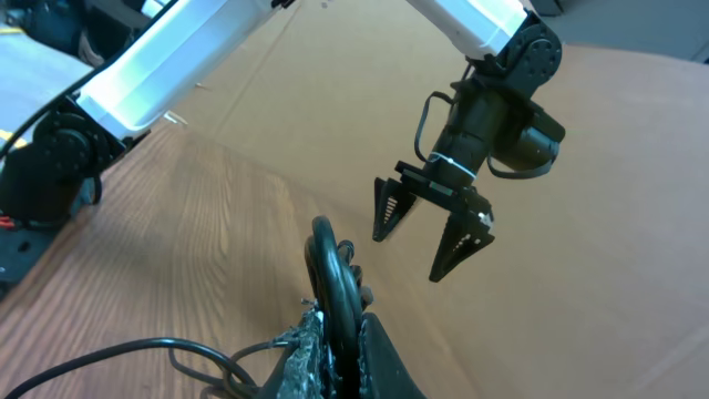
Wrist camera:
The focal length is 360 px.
[request] is the spot at <388, 374> more distant from the lens than the spot at <127, 159>
Write 1 for yes and 0 for no.
[reply] 0
[request] How far off is the spot at <160, 330> from whoever took this picture, in millimetres?
[reply] 380
[request] Where along the depth axis is the spot at <422, 68>, counting from the camera, in millimetres?
[reply] 981
[request] Compute the depth of the spot at <368, 95> in camera coordinates. Report lengths in millimetres.
[reply] 973
[request] Need depth of the spot at <277, 216> from the camera. Report lengths in millimetres.
[reply] 793
[request] dist the spot at <368, 95> to the spot at <127, 159>, in millimetres?
[reply] 599
[request] From the camera, how far is the spot at <224, 248>, in millimetres?
[reply] 571
